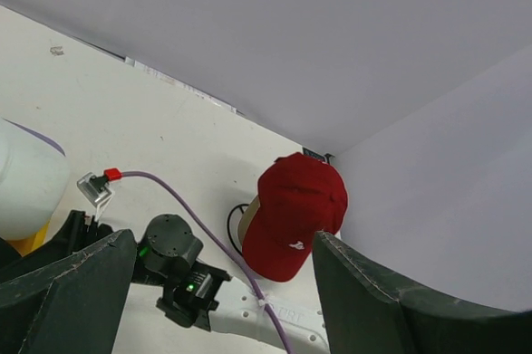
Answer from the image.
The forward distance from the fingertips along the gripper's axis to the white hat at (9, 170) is 24.8cm.
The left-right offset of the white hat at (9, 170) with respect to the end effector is 30.2cm to the left.
